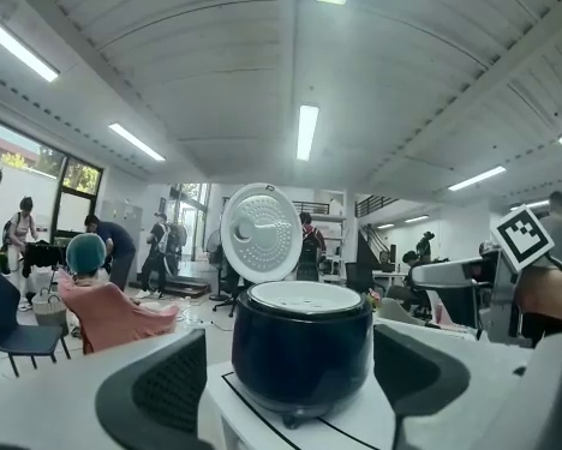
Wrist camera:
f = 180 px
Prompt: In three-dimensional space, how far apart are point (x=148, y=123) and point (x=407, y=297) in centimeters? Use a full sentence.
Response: The distance separating point (x=148, y=123) and point (x=407, y=297) is roughly 493 cm.

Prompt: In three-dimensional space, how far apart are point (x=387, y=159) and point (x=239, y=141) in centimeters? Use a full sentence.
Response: The distance separating point (x=387, y=159) and point (x=239, y=141) is roughly 262 cm.

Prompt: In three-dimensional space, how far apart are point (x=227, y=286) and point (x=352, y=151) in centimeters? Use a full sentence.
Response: The distance separating point (x=227, y=286) and point (x=352, y=151) is roughly 305 cm.

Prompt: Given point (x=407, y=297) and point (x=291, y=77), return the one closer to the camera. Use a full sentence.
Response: Looking at point (x=407, y=297) and point (x=291, y=77), what sits nearer the lens is point (x=291, y=77).

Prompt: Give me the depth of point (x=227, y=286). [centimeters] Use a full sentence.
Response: In this image, the depth of point (x=227, y=286) is roughly 266 cm.

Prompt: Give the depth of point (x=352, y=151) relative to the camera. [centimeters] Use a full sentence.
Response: The distance from the camera to point (x=352, y=151) is 292 cm.

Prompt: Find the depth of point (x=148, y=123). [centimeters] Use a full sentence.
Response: The estimated depth of point (x=148, y=123) from the camera is 216 cm.

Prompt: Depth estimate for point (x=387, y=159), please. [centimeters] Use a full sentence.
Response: The distance between the camera and point (x=387, y=159) comes out to 293 cm.

